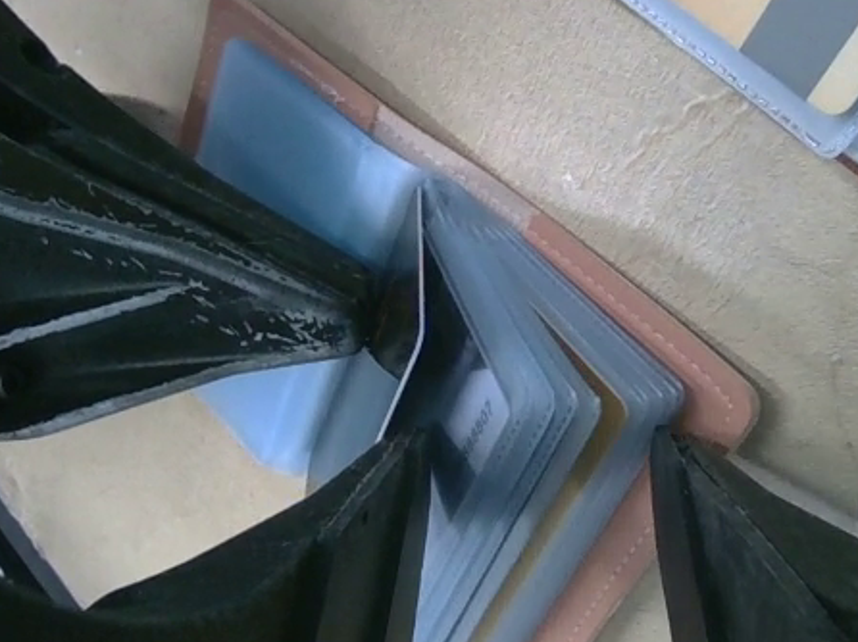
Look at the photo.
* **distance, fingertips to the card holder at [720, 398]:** 0.033 meters
